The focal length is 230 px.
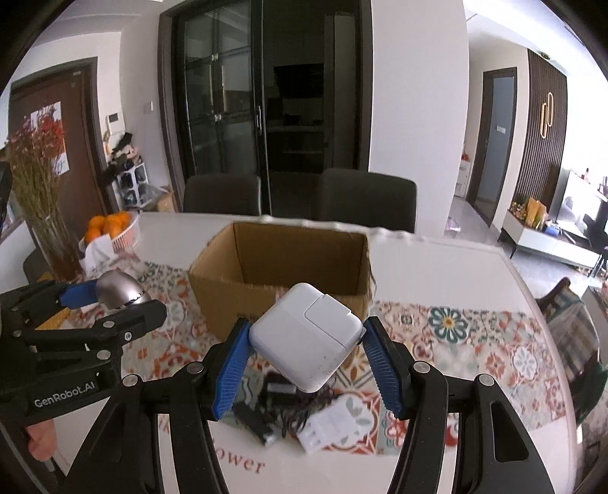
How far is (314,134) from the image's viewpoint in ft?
9.811

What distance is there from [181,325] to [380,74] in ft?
4.835

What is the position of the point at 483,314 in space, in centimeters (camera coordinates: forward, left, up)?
(39.3, -38.3, -11.4)

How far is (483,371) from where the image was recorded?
291 millimetres

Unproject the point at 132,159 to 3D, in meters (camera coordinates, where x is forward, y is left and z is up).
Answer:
(1.502, 1.545, 0.903)

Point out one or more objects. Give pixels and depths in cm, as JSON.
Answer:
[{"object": "box", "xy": [281, 274], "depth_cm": 43.6}, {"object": "white power adapter", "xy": [306, 336], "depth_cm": 10.3}, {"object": "white plug", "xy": [329, 428], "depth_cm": 24.4}, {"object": "silver case", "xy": [120, 291], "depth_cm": 11.2}]

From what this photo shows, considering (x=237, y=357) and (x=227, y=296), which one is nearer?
(x=237, y=357)

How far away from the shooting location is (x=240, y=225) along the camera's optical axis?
0.393 m

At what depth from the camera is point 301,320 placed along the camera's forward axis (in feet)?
0.350

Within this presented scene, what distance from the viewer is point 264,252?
41.5 cm

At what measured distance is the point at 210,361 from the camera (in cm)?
7.9

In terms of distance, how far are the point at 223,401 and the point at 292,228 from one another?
1.071 ft

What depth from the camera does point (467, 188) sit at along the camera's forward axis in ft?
9.575

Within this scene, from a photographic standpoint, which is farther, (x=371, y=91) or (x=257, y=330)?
(x=371, y=91)

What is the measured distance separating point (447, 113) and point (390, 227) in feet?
3.104

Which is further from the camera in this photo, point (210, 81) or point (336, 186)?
point (210, 81)

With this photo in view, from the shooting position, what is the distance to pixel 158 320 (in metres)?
0.124

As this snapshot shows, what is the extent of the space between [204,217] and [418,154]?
124.6 centimetres
